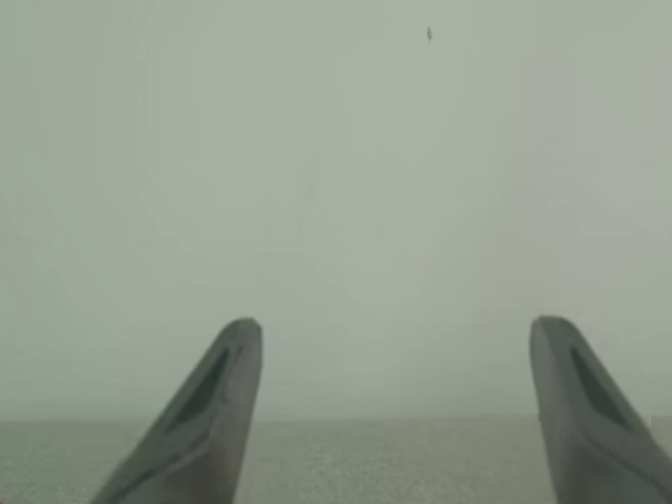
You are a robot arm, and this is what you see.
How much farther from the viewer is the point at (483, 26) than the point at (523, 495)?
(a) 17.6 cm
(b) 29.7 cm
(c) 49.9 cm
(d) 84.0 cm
a
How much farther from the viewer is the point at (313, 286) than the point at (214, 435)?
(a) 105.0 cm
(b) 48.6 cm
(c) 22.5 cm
b
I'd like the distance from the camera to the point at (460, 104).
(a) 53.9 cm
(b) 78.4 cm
a
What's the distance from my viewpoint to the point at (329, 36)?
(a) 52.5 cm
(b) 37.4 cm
a
